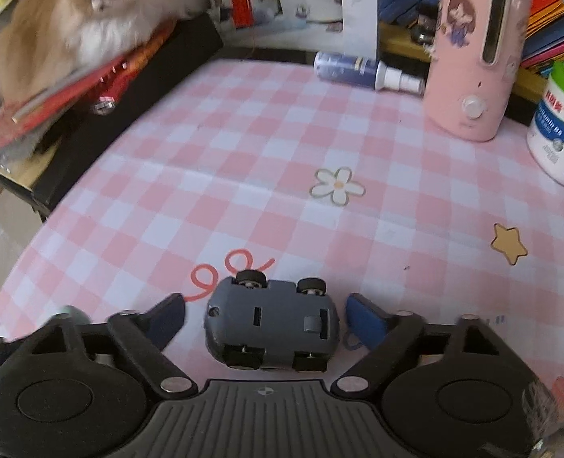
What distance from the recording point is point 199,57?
367 millimetres

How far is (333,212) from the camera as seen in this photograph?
20.6 centimetres

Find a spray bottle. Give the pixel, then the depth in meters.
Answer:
(367, 72), 0.273 meters

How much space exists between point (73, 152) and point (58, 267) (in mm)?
135

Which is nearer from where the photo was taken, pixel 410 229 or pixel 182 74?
pixel 410 229

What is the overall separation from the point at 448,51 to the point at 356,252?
7.45 inches

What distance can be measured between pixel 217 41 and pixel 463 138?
0.371 metres

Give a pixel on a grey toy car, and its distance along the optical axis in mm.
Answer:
[270, 321], 110 mm

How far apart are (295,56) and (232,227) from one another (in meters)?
0.286

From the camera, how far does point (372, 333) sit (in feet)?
0.339

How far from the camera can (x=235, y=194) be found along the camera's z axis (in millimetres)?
224

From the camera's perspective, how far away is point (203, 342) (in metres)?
0.162

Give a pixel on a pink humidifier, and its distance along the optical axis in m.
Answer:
(475, 52), 0.169 m

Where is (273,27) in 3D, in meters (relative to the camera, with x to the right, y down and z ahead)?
(-0.009, -0.337, 0.419)

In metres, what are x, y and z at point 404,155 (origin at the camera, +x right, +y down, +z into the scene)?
(0.103, -0.061, 0.232)

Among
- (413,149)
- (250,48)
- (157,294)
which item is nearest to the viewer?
(157,294)

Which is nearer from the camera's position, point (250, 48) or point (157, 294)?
point (157, 294)

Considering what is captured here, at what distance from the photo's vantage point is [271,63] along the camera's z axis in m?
0.348

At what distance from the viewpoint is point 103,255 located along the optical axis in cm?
20.3

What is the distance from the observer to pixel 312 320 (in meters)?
0.113
